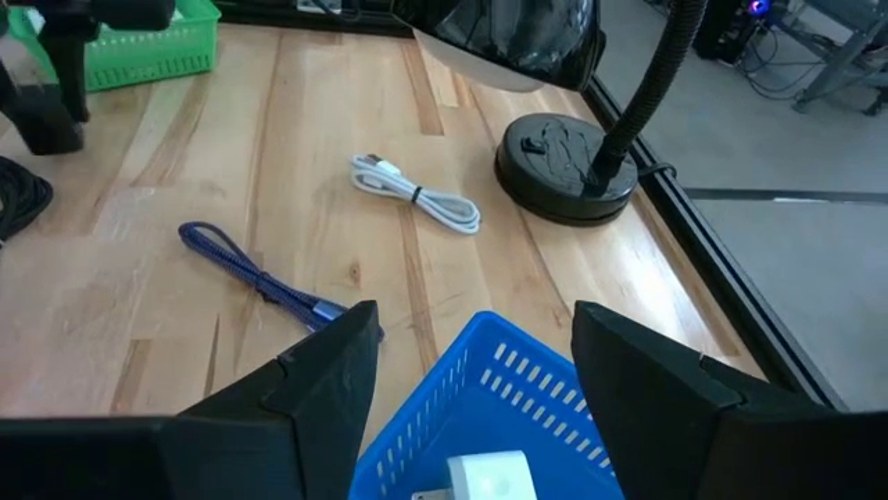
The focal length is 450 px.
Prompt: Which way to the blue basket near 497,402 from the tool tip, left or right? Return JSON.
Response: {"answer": "right"}

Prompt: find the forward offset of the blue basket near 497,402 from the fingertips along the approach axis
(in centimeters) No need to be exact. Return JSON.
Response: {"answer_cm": 12}

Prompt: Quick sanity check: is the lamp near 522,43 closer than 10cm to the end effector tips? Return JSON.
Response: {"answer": false}

